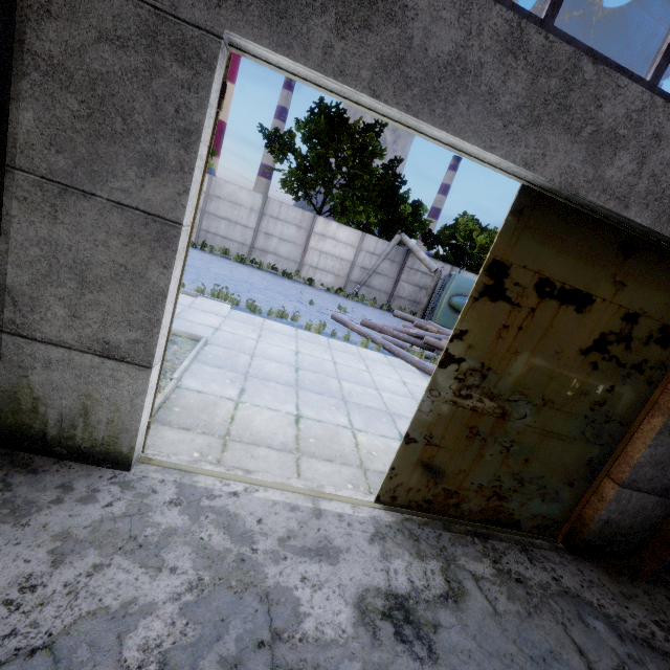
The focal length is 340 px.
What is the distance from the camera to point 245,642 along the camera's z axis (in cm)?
240

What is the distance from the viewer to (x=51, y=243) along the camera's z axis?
266cm

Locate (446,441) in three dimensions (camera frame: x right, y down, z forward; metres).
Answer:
(1.32, 1.26, 3.97)

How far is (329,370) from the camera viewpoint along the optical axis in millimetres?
8055

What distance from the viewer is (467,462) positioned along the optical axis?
13.5ft

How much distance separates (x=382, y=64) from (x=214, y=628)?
4329 millimetres

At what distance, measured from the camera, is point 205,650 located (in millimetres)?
2275

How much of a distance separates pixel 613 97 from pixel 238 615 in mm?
5103

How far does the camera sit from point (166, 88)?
2.42 metres

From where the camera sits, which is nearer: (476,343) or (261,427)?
(476,343)

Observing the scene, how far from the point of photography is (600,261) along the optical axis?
3461 mm

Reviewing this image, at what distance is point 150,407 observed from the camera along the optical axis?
3.40m

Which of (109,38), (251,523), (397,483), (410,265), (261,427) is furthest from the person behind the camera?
(410,265)

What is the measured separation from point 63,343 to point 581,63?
16.0 feet

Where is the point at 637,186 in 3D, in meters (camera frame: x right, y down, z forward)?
(2.74, -1.34, 3.04)

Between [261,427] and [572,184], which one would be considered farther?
[261,427]

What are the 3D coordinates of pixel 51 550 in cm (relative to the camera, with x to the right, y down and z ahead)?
(-213, 162, 252)

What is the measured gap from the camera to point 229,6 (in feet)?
7.61

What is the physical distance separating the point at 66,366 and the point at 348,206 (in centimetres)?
2056

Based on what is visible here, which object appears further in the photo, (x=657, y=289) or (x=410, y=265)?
(x=410, y=265)

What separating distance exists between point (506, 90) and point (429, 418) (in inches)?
124

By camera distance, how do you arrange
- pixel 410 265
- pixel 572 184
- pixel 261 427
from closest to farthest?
pixel 572 184 → pixel 261 427 → pixel 410 265

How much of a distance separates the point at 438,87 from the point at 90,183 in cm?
278
